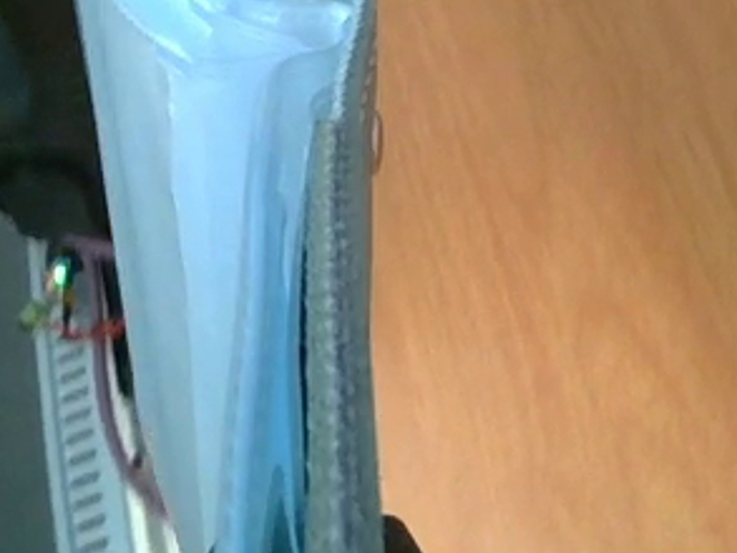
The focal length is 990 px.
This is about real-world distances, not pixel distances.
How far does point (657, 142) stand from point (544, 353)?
4.02 inches

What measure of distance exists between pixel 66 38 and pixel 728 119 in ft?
0.96

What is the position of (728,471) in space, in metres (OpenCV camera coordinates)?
(0.132, 0.072, 0.379)

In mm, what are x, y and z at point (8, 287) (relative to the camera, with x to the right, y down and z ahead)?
(-201, 6, 542)

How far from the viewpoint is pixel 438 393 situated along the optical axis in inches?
16.99

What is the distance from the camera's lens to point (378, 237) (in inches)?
18.28

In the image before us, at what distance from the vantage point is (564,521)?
39.6 centimetres

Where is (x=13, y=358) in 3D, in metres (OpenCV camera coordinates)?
(-0.192, 0.044, 0.527)

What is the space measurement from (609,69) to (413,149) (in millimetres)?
96

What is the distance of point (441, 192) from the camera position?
0.46 meters

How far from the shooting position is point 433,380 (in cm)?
43.4

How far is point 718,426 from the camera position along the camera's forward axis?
1.263ft

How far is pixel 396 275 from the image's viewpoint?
1.495ft

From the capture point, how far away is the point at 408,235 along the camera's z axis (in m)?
0.46

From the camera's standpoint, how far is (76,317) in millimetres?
508

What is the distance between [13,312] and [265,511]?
0.50 meters

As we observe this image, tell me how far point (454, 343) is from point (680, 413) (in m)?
0.10

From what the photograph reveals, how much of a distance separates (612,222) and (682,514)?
120 mm
